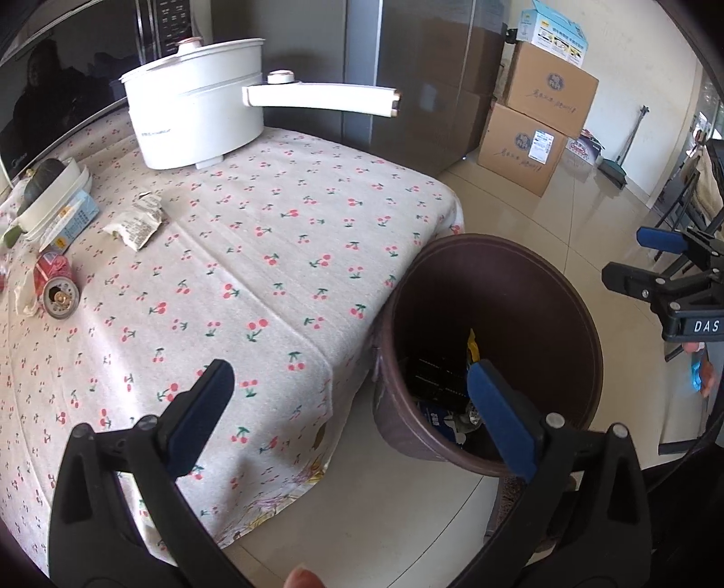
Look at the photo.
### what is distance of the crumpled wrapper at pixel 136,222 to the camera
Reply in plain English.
Close to 0.229 meters.

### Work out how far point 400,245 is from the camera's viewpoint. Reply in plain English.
0.236 meters.

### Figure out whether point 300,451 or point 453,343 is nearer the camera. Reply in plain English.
Point 300,451 sits closer.

